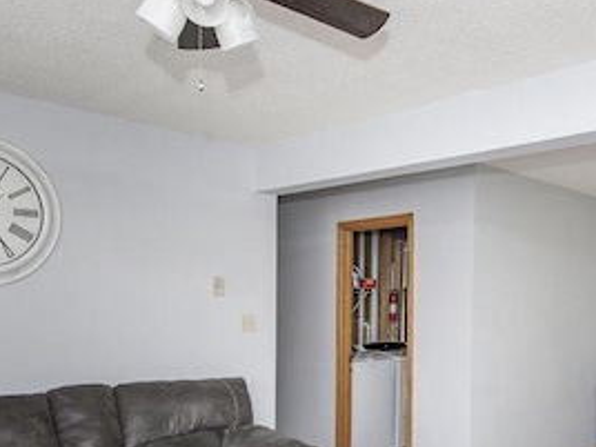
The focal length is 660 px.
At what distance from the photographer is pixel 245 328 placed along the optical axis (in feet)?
15.0

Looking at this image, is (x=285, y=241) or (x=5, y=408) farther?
(x=285, y=241)

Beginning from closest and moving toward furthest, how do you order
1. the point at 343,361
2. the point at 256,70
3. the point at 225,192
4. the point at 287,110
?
the point at 256,70 < the point at 287,110 < the point at 225,192 < the point at 343,361

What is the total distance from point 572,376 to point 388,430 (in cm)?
168

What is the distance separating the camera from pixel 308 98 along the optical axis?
11.6ft

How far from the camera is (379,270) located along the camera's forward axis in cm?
660

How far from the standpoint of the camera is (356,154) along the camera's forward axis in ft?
12.9

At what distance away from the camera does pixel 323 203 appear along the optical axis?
229 inches

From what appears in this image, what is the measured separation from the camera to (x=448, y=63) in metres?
2.95

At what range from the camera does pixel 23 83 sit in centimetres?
358

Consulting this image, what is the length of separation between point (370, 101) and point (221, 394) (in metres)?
1.87

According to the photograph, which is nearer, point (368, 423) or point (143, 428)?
point (143, 428)

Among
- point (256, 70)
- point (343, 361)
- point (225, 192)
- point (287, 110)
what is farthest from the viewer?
point (343, 361)

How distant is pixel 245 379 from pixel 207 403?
0.72 metres

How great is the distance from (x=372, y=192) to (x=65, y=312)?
253cm

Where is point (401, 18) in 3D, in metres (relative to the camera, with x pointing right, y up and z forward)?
(0.39, 0.74, 2.54)

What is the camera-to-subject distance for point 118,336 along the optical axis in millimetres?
4004

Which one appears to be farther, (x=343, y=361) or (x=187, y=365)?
(x=343, y=361)

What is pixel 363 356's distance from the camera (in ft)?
18.6

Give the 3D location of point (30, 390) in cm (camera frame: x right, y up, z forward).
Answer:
(-142, -91, 369)

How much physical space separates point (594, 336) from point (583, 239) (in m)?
0.89

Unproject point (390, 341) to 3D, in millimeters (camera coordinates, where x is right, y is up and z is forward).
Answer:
(934, -1185, 6478)

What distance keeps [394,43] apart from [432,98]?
0.76 m
